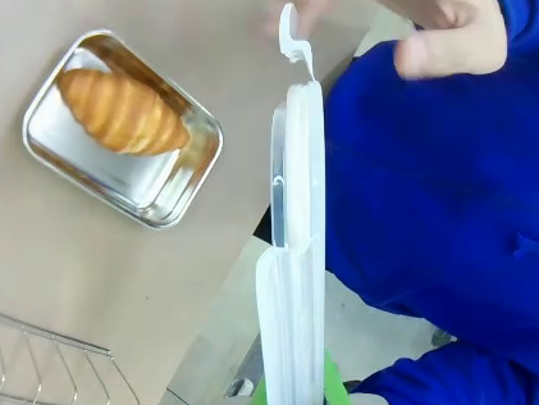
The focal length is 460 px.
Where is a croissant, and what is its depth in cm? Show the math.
Position in the image: (119, 109)
Edges: (94, 138), (146, 86)
Span in the image = sqrt((146 - 94)^2 + (138 - 86)^2) = 74 px
Actual span: about 6.8 cm
Depth = focal length * actual span / span in the image = 460 * 6.8 / 74 = 42.3 cm
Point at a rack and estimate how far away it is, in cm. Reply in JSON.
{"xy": [56, 382], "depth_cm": 46.8}
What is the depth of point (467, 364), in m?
0.43
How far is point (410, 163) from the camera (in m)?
0.50
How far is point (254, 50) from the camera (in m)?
0.52
